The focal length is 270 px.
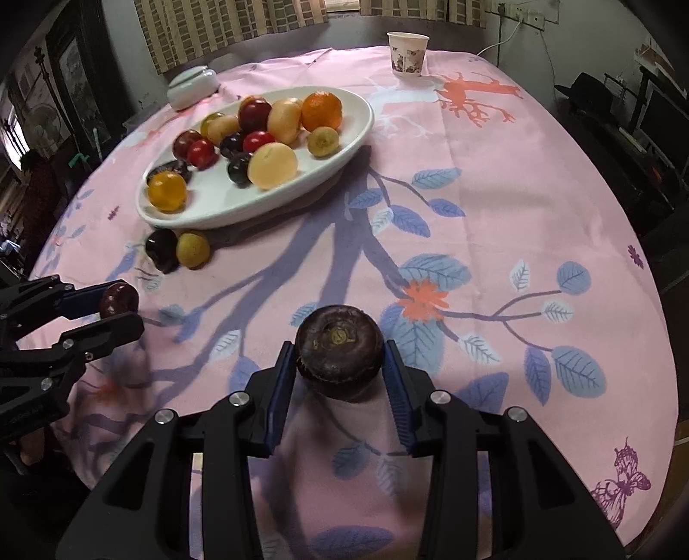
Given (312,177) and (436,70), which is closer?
(312,177)

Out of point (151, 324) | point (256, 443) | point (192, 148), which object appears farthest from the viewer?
point (192, 148)

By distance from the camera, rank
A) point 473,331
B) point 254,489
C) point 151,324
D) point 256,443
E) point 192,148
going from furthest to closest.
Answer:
point 192,148, point 151,324, point 473,331, point 254,489, point 256,443

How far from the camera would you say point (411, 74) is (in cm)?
34.1

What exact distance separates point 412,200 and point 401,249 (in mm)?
46

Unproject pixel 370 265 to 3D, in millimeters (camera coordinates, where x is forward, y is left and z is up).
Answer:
(159, -18, 10)

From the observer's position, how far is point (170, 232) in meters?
0.172

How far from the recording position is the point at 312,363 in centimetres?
10.8

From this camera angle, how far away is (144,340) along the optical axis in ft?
0.480

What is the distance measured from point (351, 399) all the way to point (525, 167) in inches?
9.41

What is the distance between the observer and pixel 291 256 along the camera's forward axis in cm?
17.1

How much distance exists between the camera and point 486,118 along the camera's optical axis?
23.9 centimetres

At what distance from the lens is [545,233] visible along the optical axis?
146 millimetres

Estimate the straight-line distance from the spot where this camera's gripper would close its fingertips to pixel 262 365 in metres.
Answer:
0.045

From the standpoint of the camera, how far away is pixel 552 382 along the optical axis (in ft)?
0.319

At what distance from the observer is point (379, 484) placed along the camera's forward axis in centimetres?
9.2

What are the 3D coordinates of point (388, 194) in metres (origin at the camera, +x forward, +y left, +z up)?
(0.189, -0.035, 0.066)

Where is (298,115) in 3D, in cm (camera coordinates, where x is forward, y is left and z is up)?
(21.0, 3.9, 15.5)

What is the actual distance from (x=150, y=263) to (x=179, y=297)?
60 mm

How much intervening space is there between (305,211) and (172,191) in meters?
0.126

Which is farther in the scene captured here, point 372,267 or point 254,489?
point 372,267

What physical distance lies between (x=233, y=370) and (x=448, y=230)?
0.159m

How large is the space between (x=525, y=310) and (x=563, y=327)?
0.095ft

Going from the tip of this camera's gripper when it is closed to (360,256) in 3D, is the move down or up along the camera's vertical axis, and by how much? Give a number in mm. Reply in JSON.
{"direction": "up", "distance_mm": 52}

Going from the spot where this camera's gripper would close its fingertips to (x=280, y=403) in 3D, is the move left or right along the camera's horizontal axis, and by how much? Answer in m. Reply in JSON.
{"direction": "left", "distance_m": 0.022}

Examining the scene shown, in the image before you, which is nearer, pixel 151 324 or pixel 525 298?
pixel 525 298

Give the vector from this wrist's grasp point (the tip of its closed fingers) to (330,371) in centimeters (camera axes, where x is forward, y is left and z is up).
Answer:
(-2.4, 0.6, -0.1)
